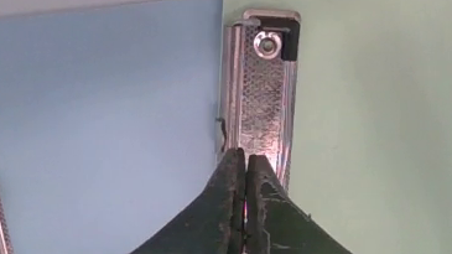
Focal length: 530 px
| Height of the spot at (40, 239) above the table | 0.000 m. |
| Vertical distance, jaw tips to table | 0.070 m. |
